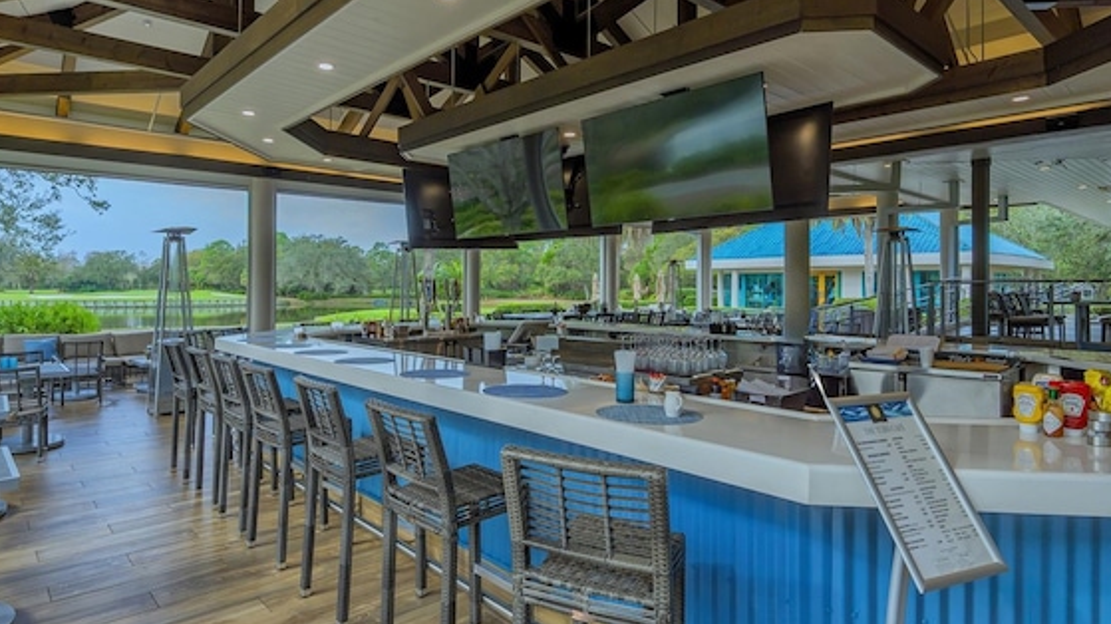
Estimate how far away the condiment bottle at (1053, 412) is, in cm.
204.9
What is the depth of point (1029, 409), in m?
2.075
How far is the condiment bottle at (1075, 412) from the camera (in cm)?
203.7
